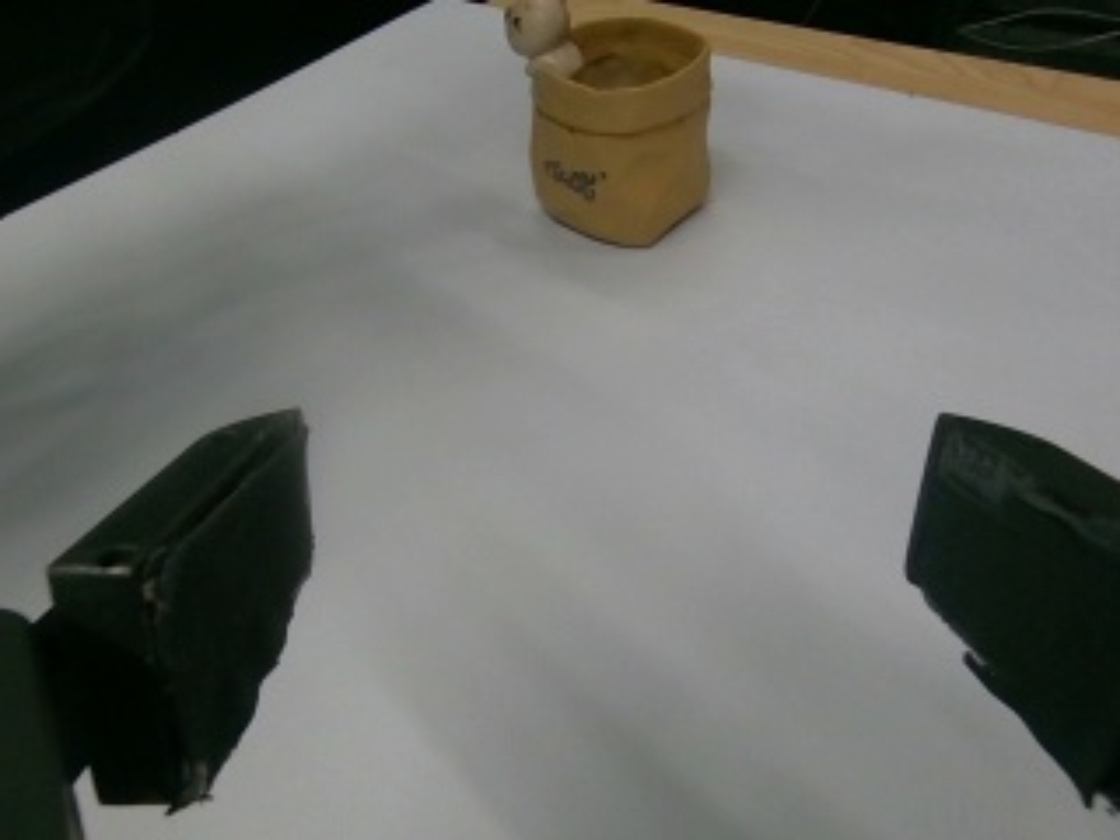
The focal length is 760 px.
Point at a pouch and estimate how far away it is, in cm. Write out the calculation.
Position in the image: (617, 148)
Opposite edges: (533, 131), (705, 131)
Span in pixels = 705 - 533 = 172 px
Actual span ~ 7.5 cm
Distance = focal length * actual span / span in pixels = 760 * 7.5 / 172 = 33.1 cm
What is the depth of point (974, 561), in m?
0.08
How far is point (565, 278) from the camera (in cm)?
34.6
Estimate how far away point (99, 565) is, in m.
0.06
